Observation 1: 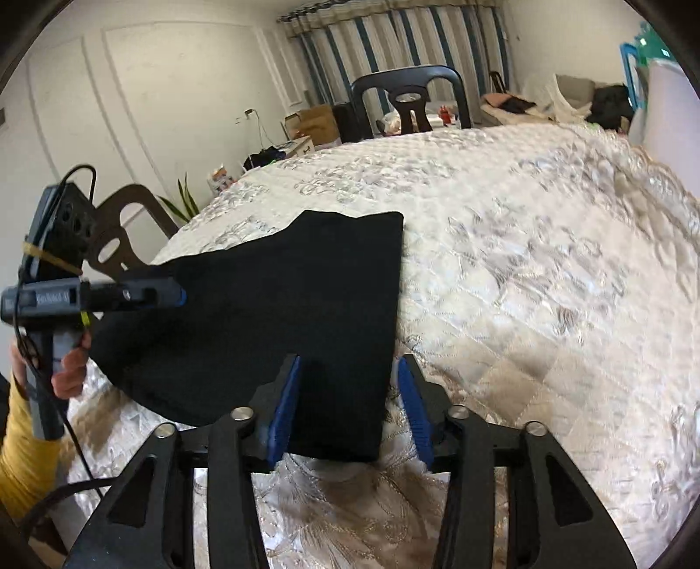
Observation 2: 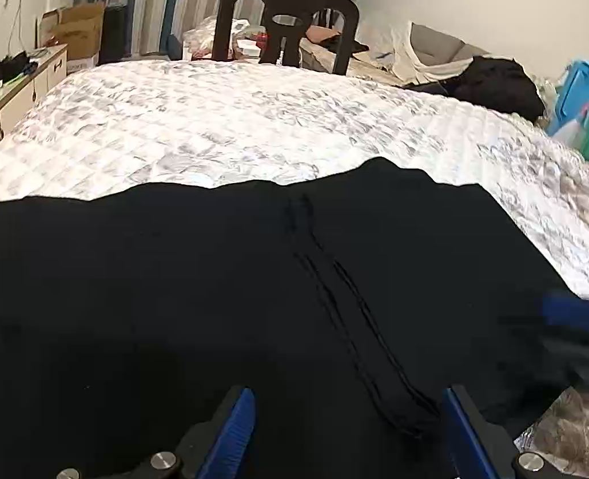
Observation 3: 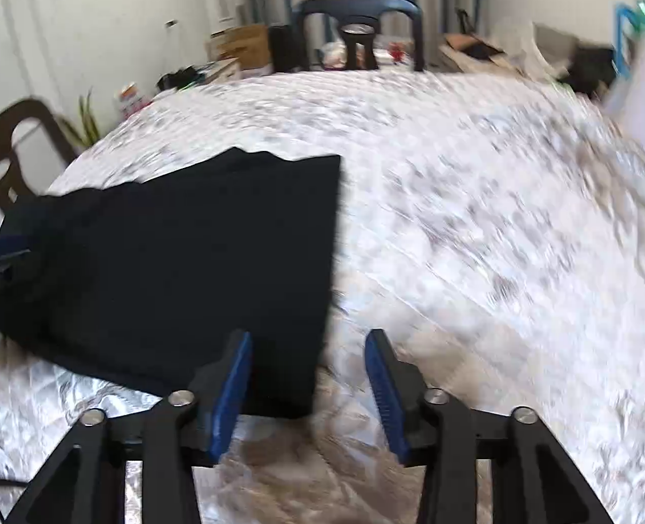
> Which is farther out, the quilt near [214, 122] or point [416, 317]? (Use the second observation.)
the quilt near [214, 122]
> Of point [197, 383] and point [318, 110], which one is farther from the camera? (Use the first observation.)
point [318, 110]
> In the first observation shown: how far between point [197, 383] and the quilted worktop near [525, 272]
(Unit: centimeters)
24.0 centimetres
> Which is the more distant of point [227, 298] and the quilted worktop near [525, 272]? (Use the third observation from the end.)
point [227, 298]
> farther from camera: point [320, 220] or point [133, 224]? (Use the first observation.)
point [133, 224]
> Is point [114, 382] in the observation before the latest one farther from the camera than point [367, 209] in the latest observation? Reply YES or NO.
NO
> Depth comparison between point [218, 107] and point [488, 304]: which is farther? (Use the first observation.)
point [218, 107]
